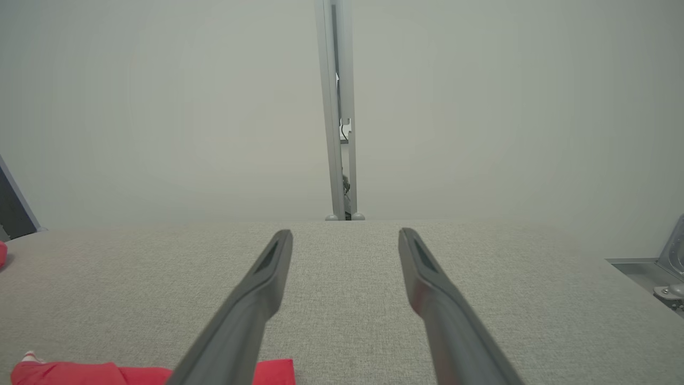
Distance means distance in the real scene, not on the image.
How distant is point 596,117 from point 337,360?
0.787 metres

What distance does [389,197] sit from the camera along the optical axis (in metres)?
0.724

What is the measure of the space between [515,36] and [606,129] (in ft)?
1.045

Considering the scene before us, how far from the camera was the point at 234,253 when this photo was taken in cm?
35.6

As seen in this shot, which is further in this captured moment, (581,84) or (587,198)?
(587,198)

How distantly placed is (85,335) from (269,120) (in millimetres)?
539

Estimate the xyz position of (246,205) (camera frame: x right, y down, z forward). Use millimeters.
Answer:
(-270, -21, 747)

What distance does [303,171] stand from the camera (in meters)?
0.700

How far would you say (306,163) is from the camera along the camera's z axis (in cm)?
69.0

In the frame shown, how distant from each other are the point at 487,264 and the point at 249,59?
0.628 m

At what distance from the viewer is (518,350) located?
21.1 centimetres

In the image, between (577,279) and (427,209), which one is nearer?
(577,279)

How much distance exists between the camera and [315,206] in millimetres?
739

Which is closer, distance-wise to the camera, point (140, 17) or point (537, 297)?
point (537, 297)

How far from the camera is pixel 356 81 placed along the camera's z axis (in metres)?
0.609

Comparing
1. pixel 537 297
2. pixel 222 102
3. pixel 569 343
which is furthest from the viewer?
pixel 222 102

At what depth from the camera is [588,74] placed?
1.829 feet

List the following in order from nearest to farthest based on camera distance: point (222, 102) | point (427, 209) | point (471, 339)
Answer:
point (471, 339) < point (222, 102) < point (427, 209)

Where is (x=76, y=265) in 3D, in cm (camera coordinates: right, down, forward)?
(-36.8, 7.3, 35.3)

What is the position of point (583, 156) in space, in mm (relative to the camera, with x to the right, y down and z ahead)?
(594, -139, 632)

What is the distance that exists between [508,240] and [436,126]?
1.192 ft

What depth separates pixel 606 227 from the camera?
2.306 feet

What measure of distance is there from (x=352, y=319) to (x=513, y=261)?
21.9 cm
